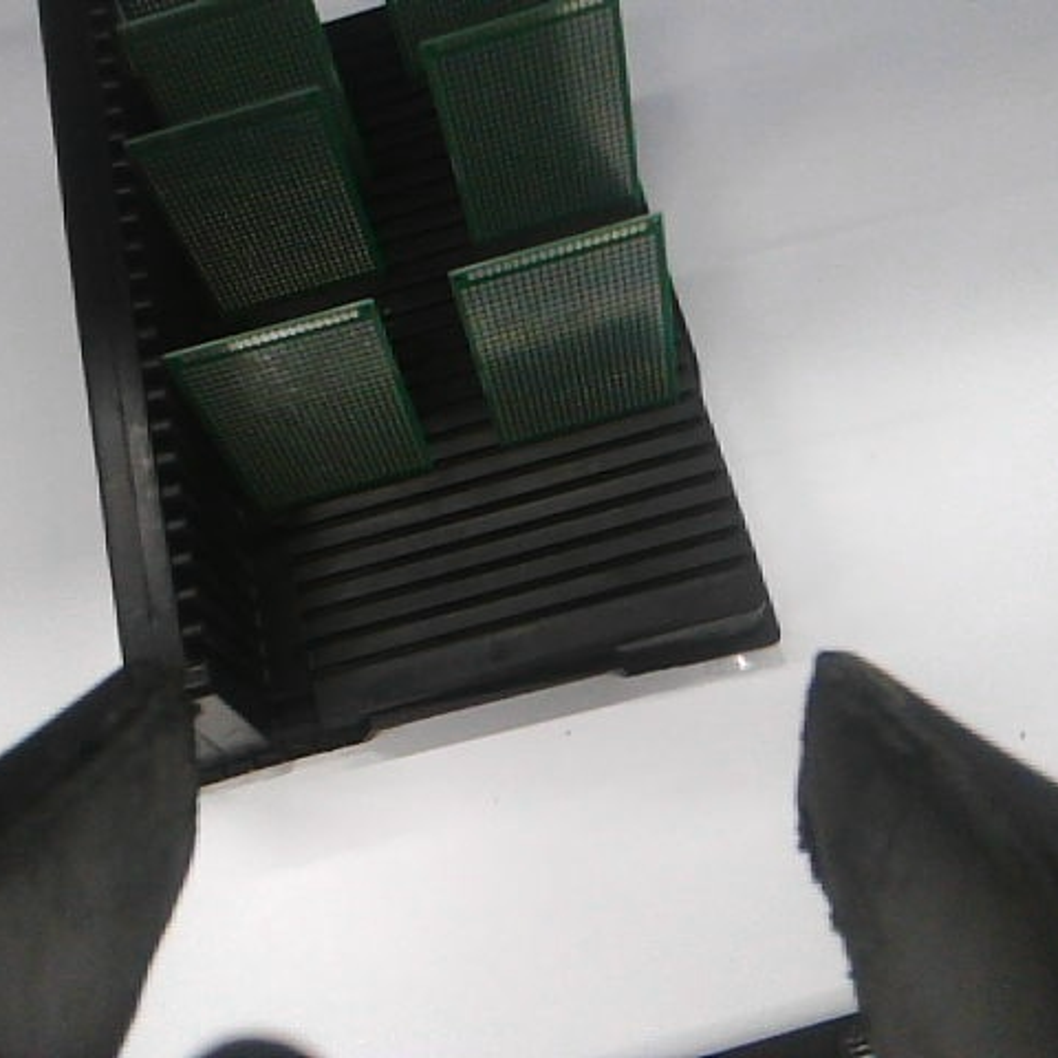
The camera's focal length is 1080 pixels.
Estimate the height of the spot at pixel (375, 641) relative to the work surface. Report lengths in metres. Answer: Its height is 0.023 meters.
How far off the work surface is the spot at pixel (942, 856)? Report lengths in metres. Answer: Its height is 0.260 meters.
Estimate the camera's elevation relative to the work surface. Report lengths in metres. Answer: The camera is at 0.353 meters.
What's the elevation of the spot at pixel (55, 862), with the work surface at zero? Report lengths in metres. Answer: Its height is 0.262 meters.
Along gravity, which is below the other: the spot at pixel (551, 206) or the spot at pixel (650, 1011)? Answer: The spot at pixel (650, 1011) is lower.
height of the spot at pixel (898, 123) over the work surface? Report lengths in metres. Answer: Its height is 0.000 meters.
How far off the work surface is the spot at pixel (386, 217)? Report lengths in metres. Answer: Its height is 0.024 meters.
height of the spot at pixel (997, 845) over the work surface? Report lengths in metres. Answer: Its height is 0.268 meters.
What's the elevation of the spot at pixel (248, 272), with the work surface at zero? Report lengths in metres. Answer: It's 0.038 meters up.
